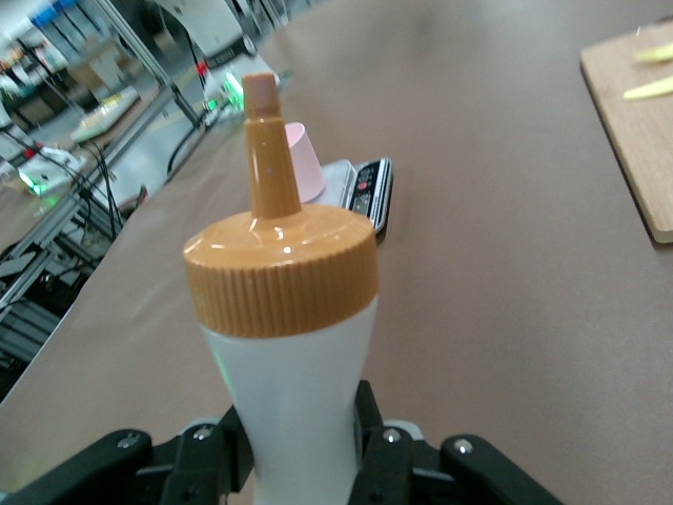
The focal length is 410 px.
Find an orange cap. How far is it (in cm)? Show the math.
Location: (284, 268)
Endpoints: (244, 77), (297, 334)
Span in pixels = √((297 − 244)² + (334 − 77)²) = 262 px
Real span ≈ 6.2 cm
Depth = focal length × real span / span in pixels = 410 × 6.2 / 262 = 9.7 cm
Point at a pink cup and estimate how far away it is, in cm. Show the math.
Location: (309, 176)
Endpoints: (298, 123), (314, 197)
Span in pixels = √((314 − 298)² + (197 − 123)²) = 76 px
Real span ≈ 9.6 cm
Depth = focal length × real span / span in pixels = 410 × 9.6 / 76 = 51.8 cm
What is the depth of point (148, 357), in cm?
54.5
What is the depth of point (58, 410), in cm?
55.7
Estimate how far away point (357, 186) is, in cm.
54.9
